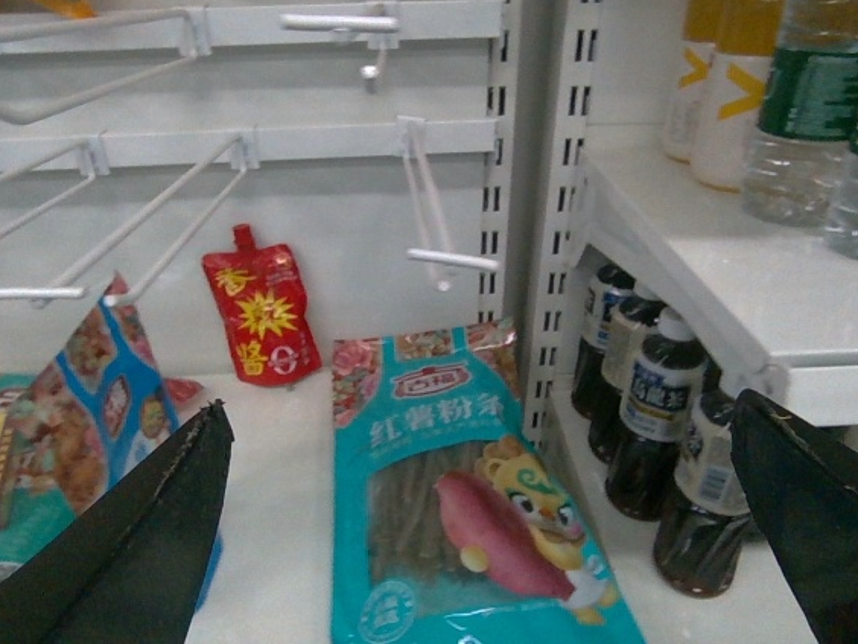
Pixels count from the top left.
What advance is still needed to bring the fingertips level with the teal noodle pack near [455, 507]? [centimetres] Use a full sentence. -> Counting only the direction the gripper points, the teal noodle pack near [455, 507] is ahead of the jaw tips by 23.6 centimetres.
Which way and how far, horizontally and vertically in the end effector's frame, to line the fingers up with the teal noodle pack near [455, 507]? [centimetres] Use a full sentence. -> Aligning the claw with the teal noodle pack near [455, 507] in the tool frame takes 1.8 centimetres to the right and 29.7 centimetres down.
